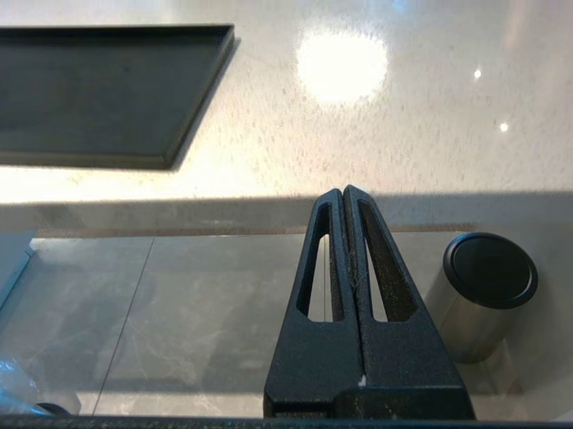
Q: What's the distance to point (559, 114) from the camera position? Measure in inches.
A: Approx. 12.4 inches
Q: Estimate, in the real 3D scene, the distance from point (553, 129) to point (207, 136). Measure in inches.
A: Approx. 11.5 inches
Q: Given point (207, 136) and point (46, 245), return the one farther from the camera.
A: Point (46, 245)
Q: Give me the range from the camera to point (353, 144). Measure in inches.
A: Approx. 12.2 inches
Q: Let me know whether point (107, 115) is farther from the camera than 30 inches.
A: No
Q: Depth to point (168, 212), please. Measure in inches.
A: Approx. 11.7 inches
